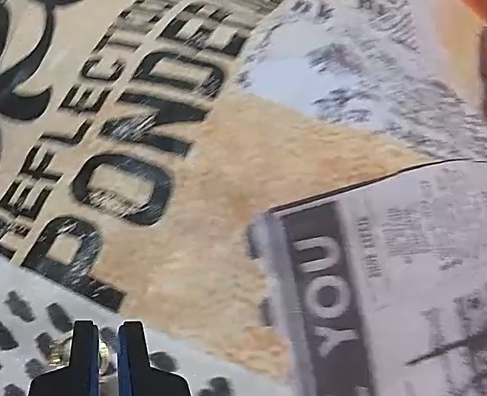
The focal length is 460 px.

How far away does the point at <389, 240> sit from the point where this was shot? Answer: I'd say 17.3 centimetres.
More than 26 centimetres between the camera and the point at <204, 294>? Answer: Nope.
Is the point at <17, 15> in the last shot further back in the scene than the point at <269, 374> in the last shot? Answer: Yep.
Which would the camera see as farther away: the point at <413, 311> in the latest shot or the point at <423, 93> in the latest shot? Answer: Looks like the point at <423, 93> in the latest shot.
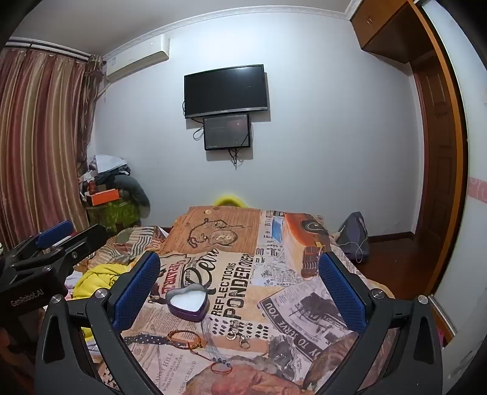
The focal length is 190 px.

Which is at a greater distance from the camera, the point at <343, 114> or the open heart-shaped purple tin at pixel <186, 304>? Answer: The point at <343, 114>, by depth.
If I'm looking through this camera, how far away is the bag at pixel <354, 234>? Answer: It's roughly 137.1 centimetres from the lens.
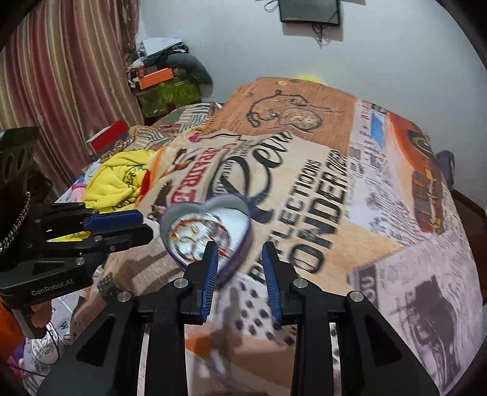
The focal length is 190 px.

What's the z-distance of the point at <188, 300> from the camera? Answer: The camera is 7.1 centimetres from the point at <188, 300>.
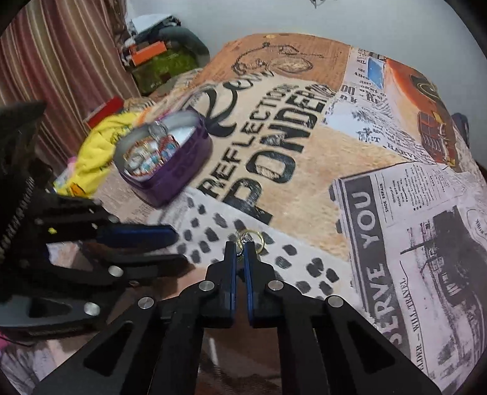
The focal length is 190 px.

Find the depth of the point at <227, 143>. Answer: Maybe 18.7 centimetres.
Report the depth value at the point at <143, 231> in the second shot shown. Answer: Around 120.7 centimetres.
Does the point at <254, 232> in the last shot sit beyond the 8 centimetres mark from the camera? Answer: Yep.
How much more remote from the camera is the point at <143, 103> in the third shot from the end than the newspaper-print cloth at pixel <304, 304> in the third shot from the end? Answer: Roughly 123.6 centimetres farther from the camera.
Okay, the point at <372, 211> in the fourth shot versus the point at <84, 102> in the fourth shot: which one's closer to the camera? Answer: The point at <372, 211> in the fourth shot is the nearer one.
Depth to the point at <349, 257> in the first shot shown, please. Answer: It's about 17.0 centimetres away.
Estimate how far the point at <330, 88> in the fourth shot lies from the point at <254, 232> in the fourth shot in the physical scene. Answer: My estimate is 34.8 centimetres.
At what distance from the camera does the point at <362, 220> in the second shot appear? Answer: Close to 141.9 centimetres.
